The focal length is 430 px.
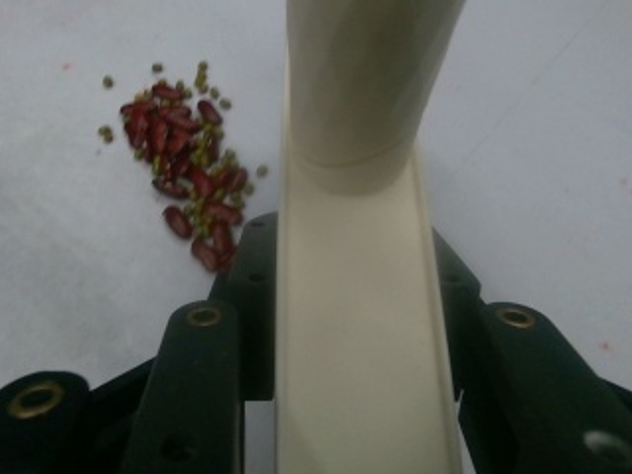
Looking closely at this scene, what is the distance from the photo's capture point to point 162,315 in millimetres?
154

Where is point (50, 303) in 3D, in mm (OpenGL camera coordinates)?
(-97, -24, -152)

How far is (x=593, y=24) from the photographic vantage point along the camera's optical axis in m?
0.257

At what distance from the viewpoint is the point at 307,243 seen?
8.5 centimetres

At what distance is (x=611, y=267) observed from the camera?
0.181 m

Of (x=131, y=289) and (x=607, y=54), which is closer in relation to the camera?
(x=131, y=289)

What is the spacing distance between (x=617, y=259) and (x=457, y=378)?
0.483ft

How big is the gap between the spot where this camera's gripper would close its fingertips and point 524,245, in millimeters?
107

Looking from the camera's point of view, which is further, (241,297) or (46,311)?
(46,311)

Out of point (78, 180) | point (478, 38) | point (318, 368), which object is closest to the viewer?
point (318, 368)

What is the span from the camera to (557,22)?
0.255 metres

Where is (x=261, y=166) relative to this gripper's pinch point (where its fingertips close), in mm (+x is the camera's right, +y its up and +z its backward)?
(-28, 37, -76)

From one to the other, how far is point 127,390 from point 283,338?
2.6 centimetres

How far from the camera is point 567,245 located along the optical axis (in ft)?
0.602

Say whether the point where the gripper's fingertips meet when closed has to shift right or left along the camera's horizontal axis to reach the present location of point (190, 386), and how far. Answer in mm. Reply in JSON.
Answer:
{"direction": "left", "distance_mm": 21}

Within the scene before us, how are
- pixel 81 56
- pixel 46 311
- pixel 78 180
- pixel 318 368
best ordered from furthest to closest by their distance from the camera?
pixel 81 56, pixel 78 180, pixel 46 311, pixel 318 368

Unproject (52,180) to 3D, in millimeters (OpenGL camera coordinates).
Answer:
(-111, 24, -176)

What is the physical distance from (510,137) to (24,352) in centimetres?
22.3

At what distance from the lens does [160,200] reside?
0.176 metres

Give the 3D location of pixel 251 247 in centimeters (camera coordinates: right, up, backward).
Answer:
(-1.4, -0.2, -9.4)

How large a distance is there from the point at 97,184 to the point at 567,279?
0.197 m

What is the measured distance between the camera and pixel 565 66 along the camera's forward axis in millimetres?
237

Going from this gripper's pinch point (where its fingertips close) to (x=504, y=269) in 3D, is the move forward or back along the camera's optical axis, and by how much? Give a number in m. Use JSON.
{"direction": "forward", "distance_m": 0.063}

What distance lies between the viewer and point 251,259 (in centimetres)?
9.0

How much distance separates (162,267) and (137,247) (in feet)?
0.045

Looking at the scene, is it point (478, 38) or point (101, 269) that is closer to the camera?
point (101, 269)

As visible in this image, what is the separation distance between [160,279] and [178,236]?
19mm
